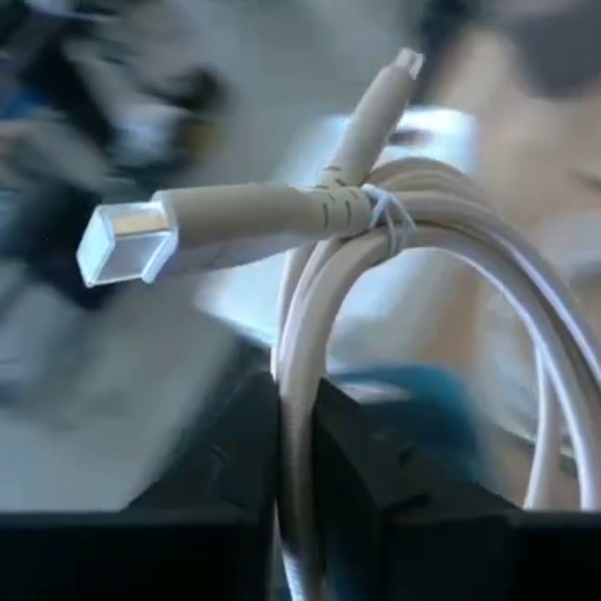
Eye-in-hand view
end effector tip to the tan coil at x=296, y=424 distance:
1.8 centimetres.
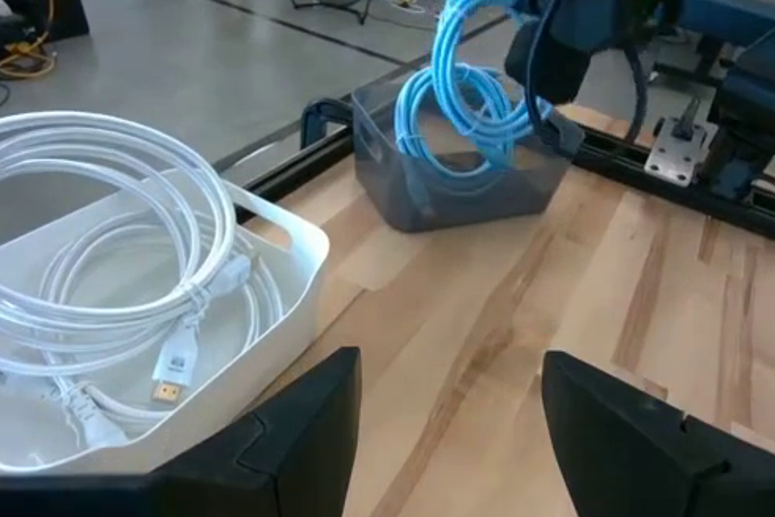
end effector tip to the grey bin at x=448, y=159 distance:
36.7 centimetres.
